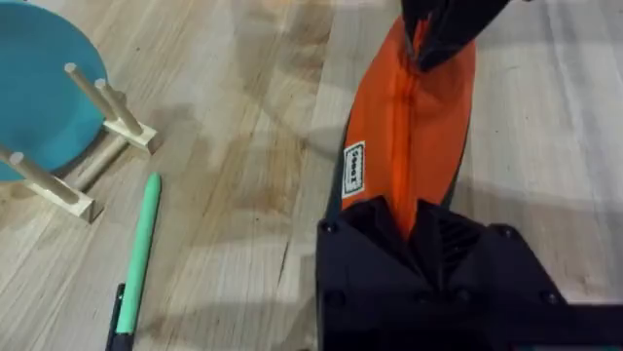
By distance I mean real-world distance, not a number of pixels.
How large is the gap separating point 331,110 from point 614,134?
0.812 feet

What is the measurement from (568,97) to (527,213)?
136mm

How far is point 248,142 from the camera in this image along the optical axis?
11.54 inches

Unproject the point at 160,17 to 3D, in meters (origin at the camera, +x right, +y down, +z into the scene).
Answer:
(-0.150, -0.164, 0.359)

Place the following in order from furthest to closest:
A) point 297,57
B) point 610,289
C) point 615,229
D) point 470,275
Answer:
point 297,57
point 615,229
point 610,289
point 470,275

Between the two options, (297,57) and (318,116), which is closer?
(318,116)

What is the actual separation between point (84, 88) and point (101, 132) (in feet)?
0.171

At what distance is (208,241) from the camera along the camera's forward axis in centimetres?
25.4

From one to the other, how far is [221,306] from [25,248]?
0.146m

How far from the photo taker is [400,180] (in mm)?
183

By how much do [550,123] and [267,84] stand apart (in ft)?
0.830

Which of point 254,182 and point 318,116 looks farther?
point 318,116

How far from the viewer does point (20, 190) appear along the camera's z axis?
0.879ft

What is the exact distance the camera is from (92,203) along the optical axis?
0.251 meters

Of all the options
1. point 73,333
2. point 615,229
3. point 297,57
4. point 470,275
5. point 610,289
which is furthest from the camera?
point 297,57

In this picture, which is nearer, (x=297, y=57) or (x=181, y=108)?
(x=181, y=108)

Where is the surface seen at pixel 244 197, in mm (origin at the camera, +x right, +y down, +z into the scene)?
(-49, 14, 270)

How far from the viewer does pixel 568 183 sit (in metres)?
0.284

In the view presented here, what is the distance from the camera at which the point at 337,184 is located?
0.270 m

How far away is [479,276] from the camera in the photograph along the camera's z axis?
0.113 metres

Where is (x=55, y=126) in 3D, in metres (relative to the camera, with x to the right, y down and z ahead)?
(-0.182, -0.038, 0.255)

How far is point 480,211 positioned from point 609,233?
9.6 cm

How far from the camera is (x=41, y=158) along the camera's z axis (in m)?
0.256
